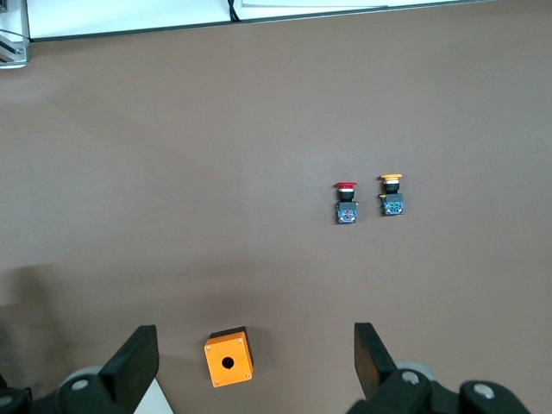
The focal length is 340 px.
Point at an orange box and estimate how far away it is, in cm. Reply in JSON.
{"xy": [228, 355], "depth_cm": 59.7}
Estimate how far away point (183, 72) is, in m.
0.650
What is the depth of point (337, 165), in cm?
65.2
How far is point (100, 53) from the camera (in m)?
0.650
